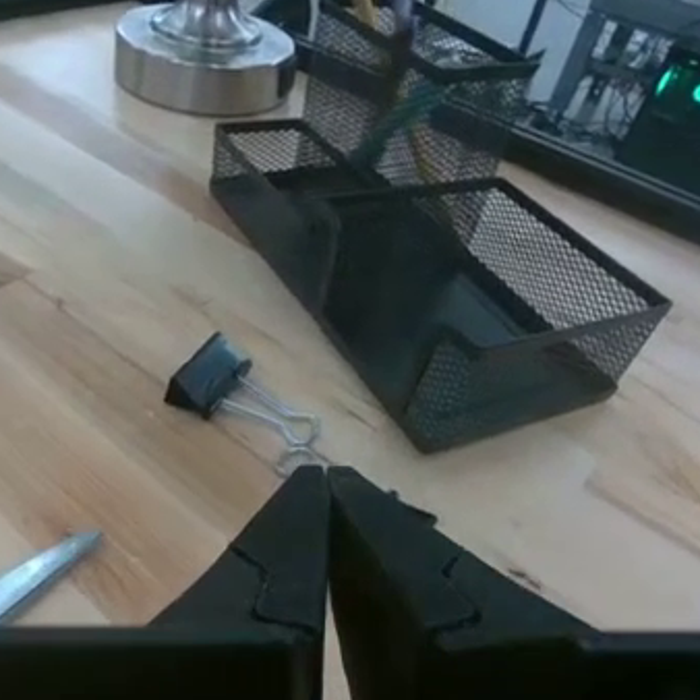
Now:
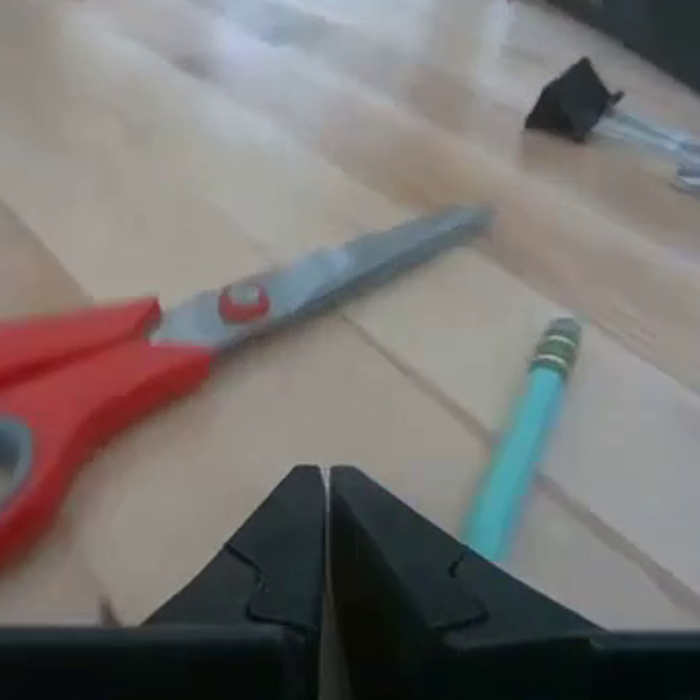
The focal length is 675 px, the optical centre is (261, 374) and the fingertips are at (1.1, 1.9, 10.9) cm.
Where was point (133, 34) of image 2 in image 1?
out of view
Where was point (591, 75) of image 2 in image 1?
[222, 348]
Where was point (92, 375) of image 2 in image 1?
out of view
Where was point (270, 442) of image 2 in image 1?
out of view
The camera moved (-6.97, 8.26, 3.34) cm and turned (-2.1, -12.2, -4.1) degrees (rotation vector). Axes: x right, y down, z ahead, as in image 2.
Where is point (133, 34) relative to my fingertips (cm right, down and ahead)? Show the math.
Same point in image 1: out of view, so can't triangulate
Estimated depth ≈ 26.5 cm
Right of the camera ≈ -5.1 cm
Down from the camera ≈ -13.5 cm
Offset = (right, down, depth) - fingertips = (-5.1, -13.5, 26.5) - (1.1, 1.9, 10.9) = (-6.2, -15.4, 15.6) cm
Between the fingers? no
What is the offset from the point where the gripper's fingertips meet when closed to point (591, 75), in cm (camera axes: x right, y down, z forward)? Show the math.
Same point in image 1: (222, 348)
Lens distortion: small
With the camera's turn undone = (222, 348) rotated by (2.1, 12.2, 4.1) degrees = (369, 325)
Shift in y = 325 - 75 = 250 px
Pixels from centre = 325 - 374 = -49 px
Depth = (focal length · move down - pixels from centre · move ahead) / shift = (675 · 8.26 - (-49) · 3.34) / 250 = (5575.5 - (-163.66)) / 250 = 5739.16 / 250 = 23.0 cm
Right of the camera ≈ 11.4 cm
Down from the camera ≈ -10.3 cm
Offset = (right, down, depth) - fingertips = (11.4, -10.3, 23.0) - (1.1, 1.9, 10.9) = (10.3, -12.2, 12.1) cm
Between the fingers? no
